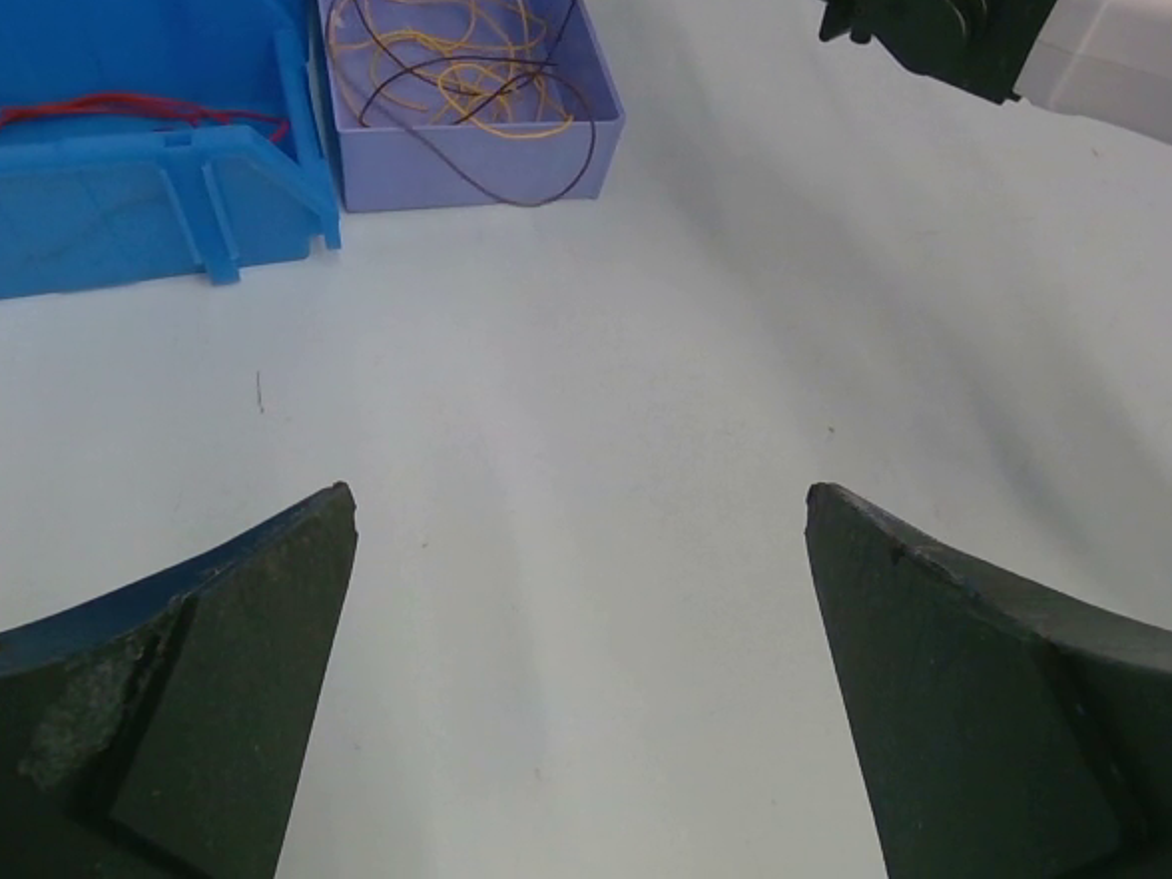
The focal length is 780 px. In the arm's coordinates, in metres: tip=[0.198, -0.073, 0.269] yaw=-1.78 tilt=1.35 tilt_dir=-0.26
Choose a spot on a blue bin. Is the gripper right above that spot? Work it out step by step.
Blue bin: at (142, 202)
Going straight down, the gripper lands at: (481, 680)
Offset right in the image ~ -0.178 m
Offset up in the image ~ 0.204 m
Image right, in the arm's axes = (cos(yaw), sin(yaw)) = (cos(-1.78), sin(-1.78)) = (-0.208, -0.978)
Image up, in the arm's axes = (-sin(yaw), cos(yaw)) = (0.978, -0.208)
Move = offset right * image right + offset up * image up = -0.178 * (-0.208, -0.978) + 0.204 * (0.978, -0.208) = (0.237, 0.132) m
New position = tip + move = (0.198, -0.073) + (0.237, 0.132) = (0.435, 0.059) m
Distance to move = sqrt(0.237**2 + 0.132**2) = 0.271 m
Lined up (within 0.02 m)? 0.271 >= 0.02, so no
